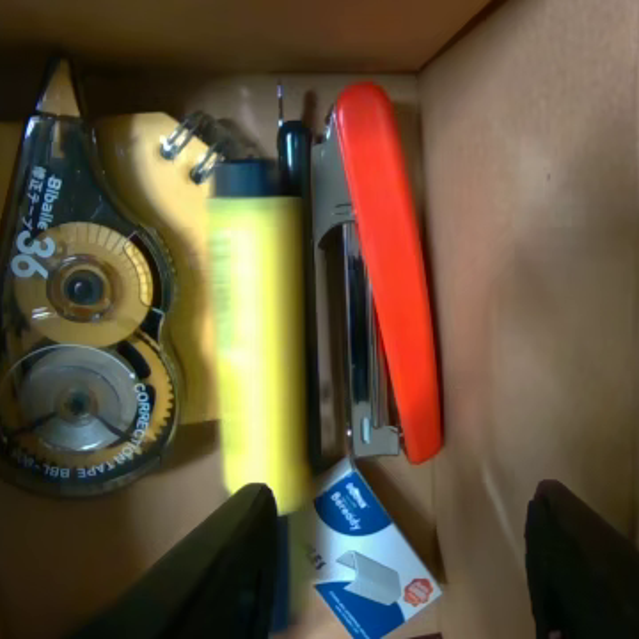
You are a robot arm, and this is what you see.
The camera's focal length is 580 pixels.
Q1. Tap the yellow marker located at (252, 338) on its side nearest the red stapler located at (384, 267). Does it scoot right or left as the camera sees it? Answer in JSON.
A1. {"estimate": "left"}

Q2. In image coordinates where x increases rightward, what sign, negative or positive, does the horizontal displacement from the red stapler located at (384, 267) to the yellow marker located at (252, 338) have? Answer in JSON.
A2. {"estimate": "negative"}

